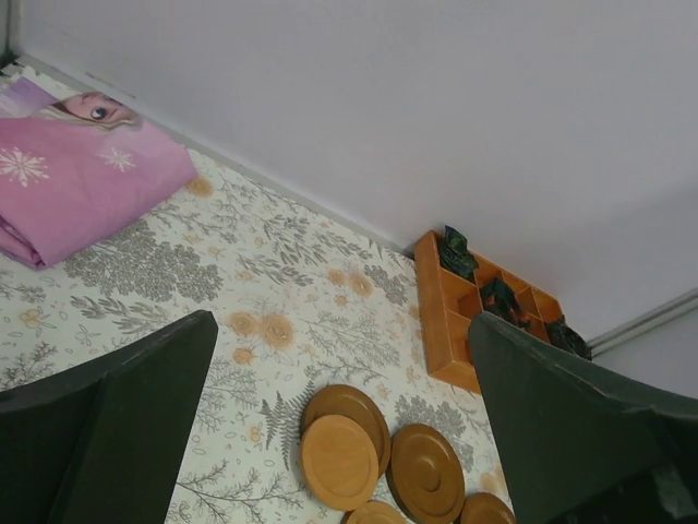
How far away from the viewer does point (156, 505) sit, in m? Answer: 0.106
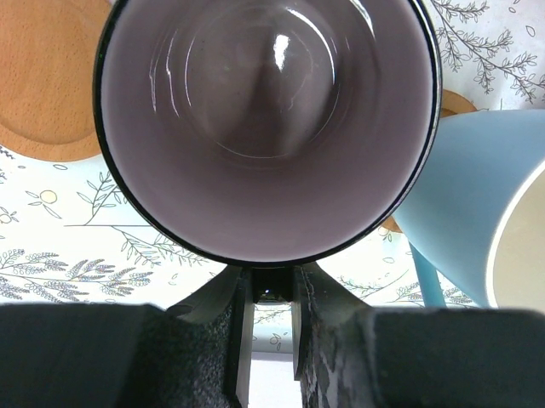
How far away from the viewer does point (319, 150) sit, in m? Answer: 0.140
